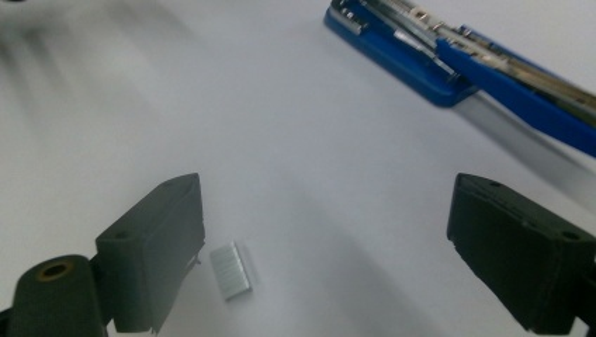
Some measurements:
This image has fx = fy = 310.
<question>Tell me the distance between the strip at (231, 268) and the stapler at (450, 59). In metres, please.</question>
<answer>The distance is about 0.179 metres.</answer>
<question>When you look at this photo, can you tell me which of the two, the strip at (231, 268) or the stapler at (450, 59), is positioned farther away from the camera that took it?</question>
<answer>That's the stapler.</answer>
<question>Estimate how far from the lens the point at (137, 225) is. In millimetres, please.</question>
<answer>That's 67 millimetres.</answer>
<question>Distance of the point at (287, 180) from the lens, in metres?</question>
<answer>It's about 0.177 metres away.</answer>
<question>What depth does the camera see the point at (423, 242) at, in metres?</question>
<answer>Estimated at 0.154 metres.</answer>
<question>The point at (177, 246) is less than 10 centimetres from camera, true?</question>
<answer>yes</answer>
